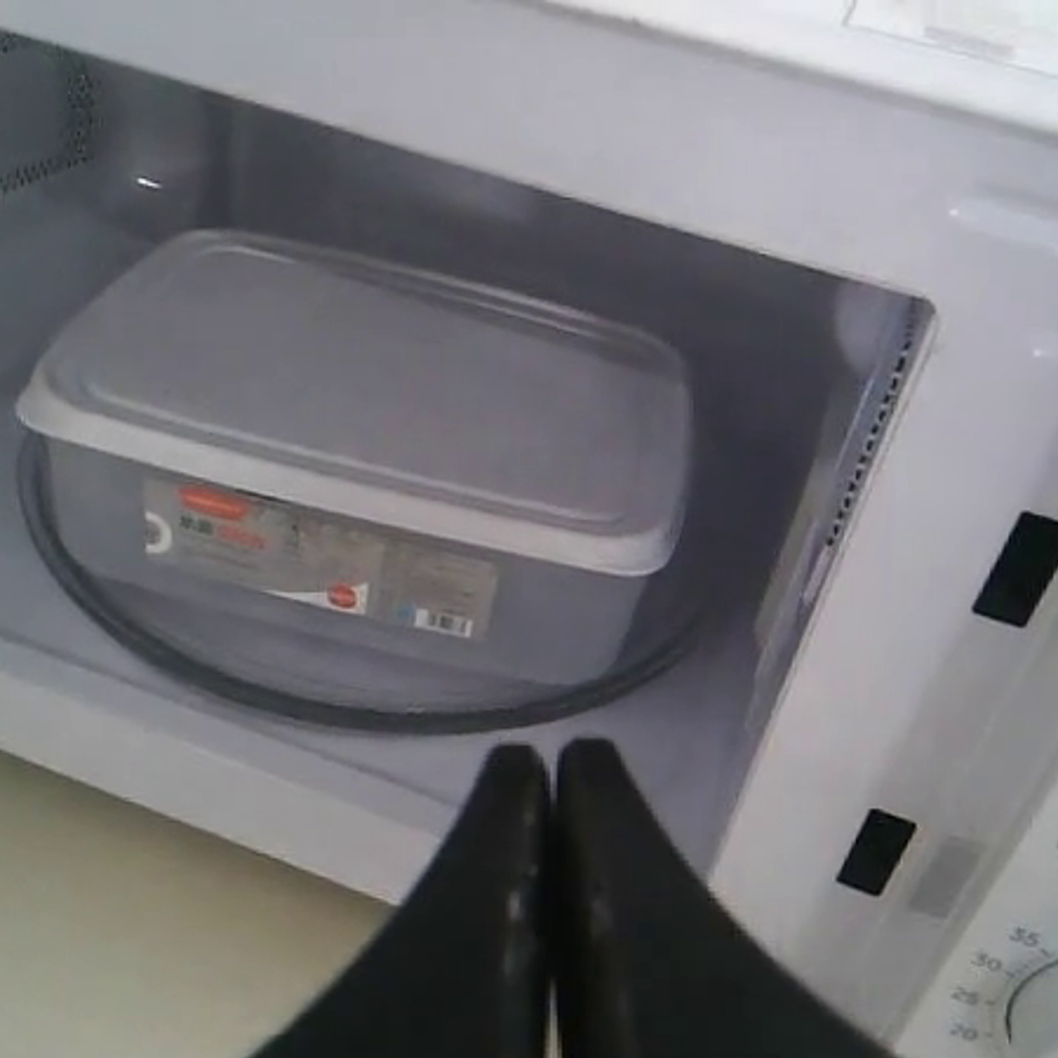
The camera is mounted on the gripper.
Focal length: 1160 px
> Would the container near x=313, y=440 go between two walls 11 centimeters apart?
no
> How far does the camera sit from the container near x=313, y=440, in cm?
32.9 centimeters
